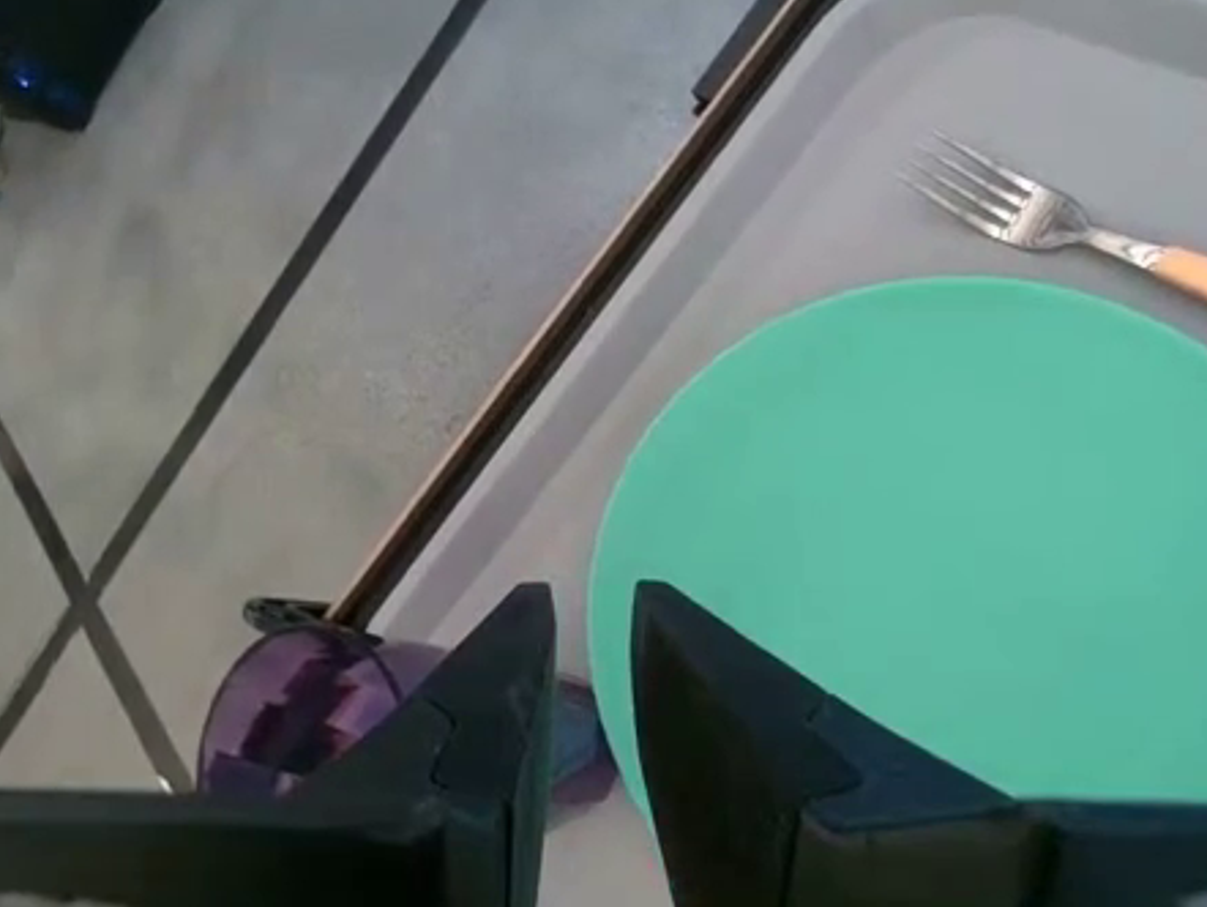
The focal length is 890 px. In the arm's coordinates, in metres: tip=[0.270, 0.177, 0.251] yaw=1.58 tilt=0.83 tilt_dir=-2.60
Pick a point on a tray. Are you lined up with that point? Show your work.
Tray: pixel (1164, 91)
Where the gripper would land if lowered straight down: (881, 729)
Error right in the image ~ 0.130 m
Error up in the image ~ 0.215 m
Image right, in the arm's axes = (cos(yaw), sin(yaw)) = (cos(1.58), sin(1.58)) = (-0.009, 1.000)
Image up, in the arm's axes = (-sin(yaw), cos(yaw)) = (-1.000, -0.009)
Move = error right * image right + error up * image up = 0.130 * (-0.009, 1.000) + 0.215 * (-1.000, -0.009) = (-0.216, 0.128) m
Target = tip + move = (0.270, 0.177) + (-0.216, 0.128) = (0.054, 0.305) m
Distance to move = sqrt((-0.216)**2 + 0.128**2) = 0.251 m
Lined up (within 0.02 m)? 0.251 >= 0.02, so no
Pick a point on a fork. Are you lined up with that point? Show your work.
Fork: pixel (1025, 214)
Where the gripper would land if lowered straight down: (881, 729)
Error right in the image ~ 0.080 m
Error up in the image ~ 0.183 m
Image right, in the arm's axes = (cos(yaw), sin(yaw)) = (cos(1.58), sin(1.58)) = (-0.009, 1.000)
Image up, in the arm's axes = (-sin(yaw), cos(yaw)) = (-1.000, -0.009)
Move = error right * image right + error up * image up = 0.080 * (-0.009, 1.000) + 0.183 * (-1.000, -0.009) = (-0.184, 0.078) m
Target = tip + move = (0.270, 0.177) + (-0.184, 0.078) = (0.086, 0.255) m
Distance to move = sqrt((-0.184)**2 + 0.078**2) = 0.200 m
Lined up (within 0.02 m)? 0.200 >= 0.02, so no
